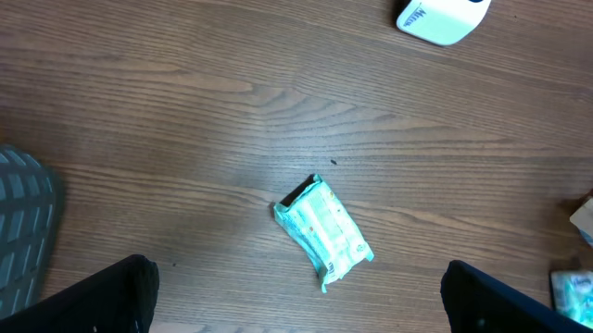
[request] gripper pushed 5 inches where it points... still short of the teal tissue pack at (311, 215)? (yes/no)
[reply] Yes
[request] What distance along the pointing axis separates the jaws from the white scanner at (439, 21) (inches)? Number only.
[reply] 12.9
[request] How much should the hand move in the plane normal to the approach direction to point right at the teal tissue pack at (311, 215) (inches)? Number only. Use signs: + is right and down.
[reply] [0.6, 4.9]
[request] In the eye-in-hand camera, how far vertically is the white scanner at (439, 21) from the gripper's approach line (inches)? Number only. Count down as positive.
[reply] -2.8
